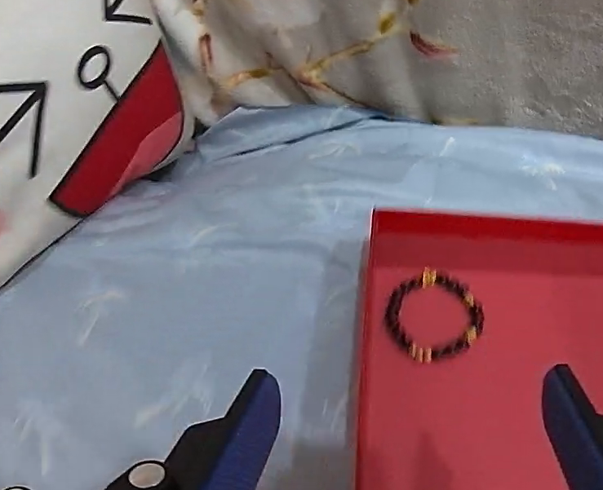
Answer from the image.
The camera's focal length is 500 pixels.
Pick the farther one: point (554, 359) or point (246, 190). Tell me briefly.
Of the pair point (554, 359) and point (246, 190), the one farther out is point (246, 190).
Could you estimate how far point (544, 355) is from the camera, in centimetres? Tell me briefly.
Measured from the camera, point (544, 355) is 26.3 cm away.
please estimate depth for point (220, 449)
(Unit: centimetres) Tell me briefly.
Point (220, 449) sits 8.8 cm from the camera.
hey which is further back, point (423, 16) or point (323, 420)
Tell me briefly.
Comparing how far point (423, 16) and point (323, 420) are from the camera, the farther is point (423, 16).
